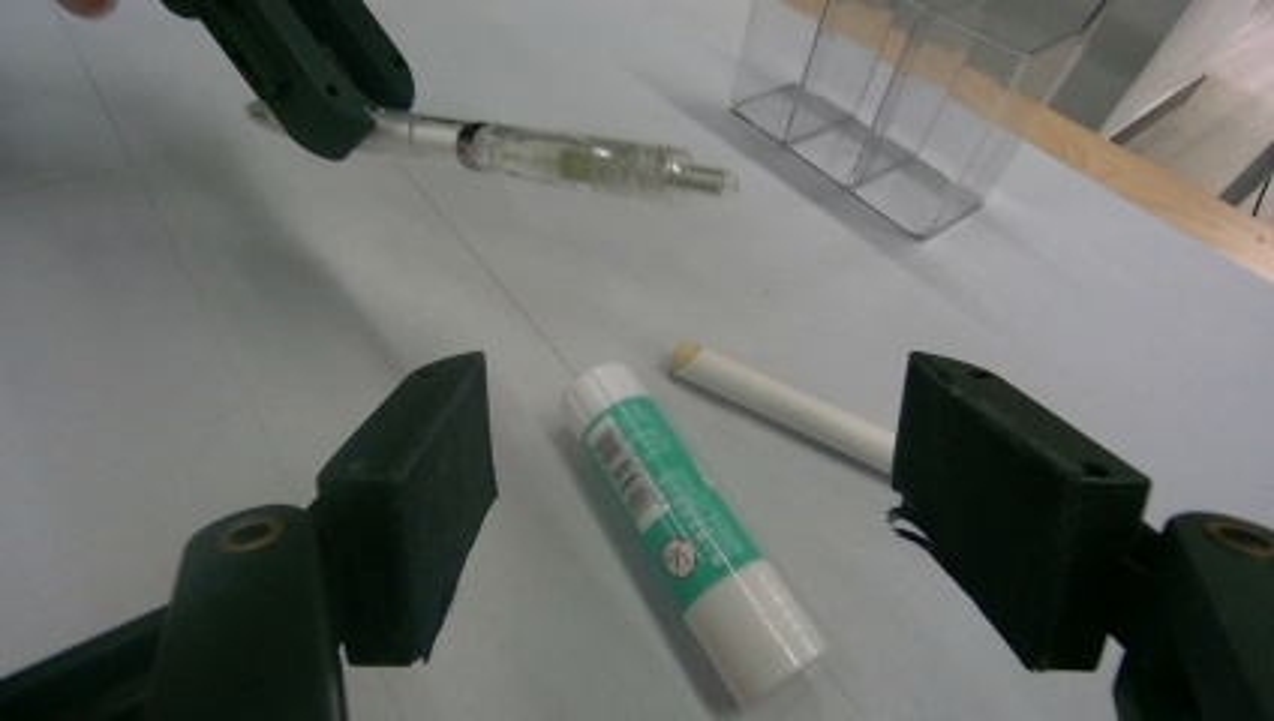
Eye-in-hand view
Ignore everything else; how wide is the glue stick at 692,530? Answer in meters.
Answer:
About 0.024 meters
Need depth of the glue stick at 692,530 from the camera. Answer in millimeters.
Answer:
About 164 millimeters
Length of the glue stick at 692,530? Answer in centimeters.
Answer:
About 9.4 centimeters
